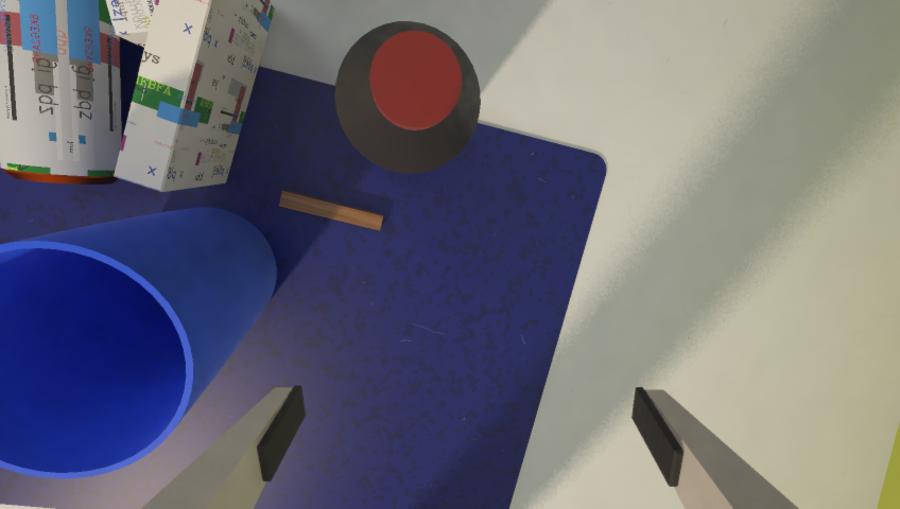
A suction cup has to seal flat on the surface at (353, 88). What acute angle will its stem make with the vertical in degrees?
60
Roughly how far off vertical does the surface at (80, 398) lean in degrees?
1
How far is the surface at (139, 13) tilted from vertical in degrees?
90
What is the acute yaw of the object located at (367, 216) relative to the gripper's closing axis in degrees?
16
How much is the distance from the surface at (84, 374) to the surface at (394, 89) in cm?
21.5
